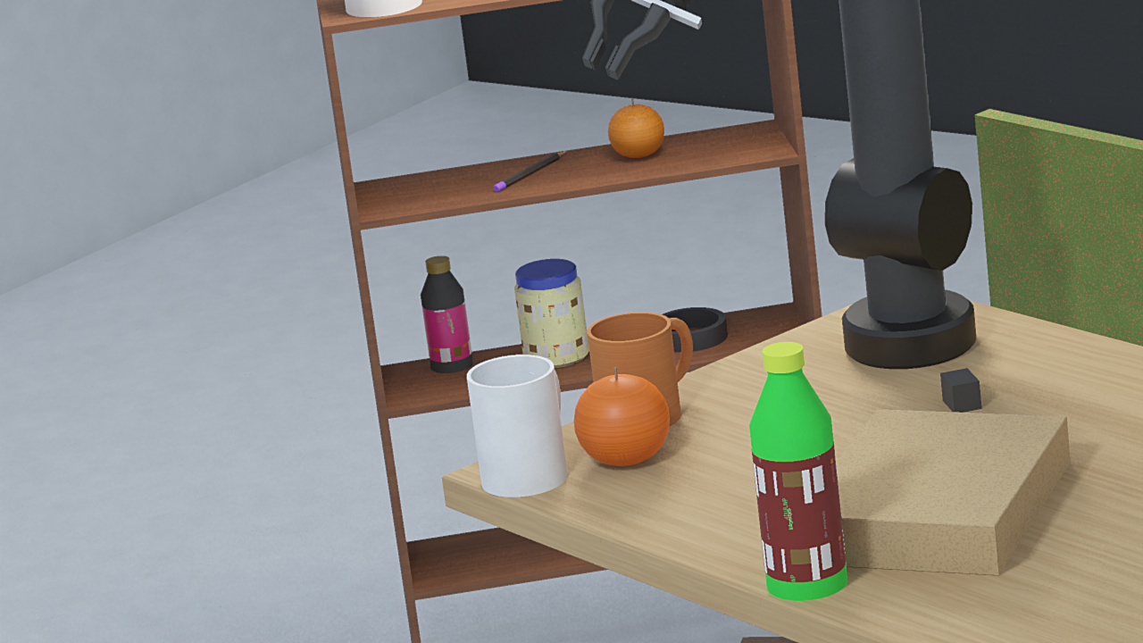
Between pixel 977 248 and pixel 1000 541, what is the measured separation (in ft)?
11.14

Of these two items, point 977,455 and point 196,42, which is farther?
point 196,42

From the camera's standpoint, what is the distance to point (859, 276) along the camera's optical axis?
19.414ft

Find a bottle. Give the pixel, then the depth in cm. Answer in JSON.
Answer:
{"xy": [796, 482], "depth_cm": 257.9}

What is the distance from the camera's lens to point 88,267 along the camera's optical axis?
254.14 inches

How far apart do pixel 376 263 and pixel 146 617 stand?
4.790ft

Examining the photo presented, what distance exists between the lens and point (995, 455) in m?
2.72

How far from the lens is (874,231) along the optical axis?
3.00 meters

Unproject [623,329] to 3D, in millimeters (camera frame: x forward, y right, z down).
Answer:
(3000, 45, 7)

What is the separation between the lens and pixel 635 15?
6.98 m

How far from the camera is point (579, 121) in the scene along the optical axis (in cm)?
695.8

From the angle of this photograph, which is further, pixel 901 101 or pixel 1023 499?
pixel 901 101

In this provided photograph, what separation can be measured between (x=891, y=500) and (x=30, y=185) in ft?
12.93

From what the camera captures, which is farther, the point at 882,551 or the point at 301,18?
the point at 301,18

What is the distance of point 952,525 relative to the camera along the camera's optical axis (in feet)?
8.57

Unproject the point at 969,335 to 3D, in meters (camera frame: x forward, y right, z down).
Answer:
(3.043, 0.345, 0.012)

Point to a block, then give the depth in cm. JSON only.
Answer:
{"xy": [961, 390], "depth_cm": 291.4}

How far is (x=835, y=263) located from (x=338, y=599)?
141.3 centimetres

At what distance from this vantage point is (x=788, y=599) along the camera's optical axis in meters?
2.62
